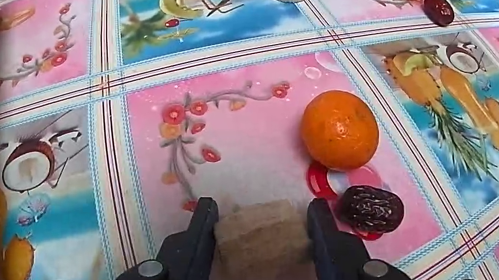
| the big orange - width | 3.3 cm |
| distance from the tan block at (261, 235) to the big orange at (340, 129) | 5.2 cm |
| the tan block/the big orange closer to camera | the tan block |
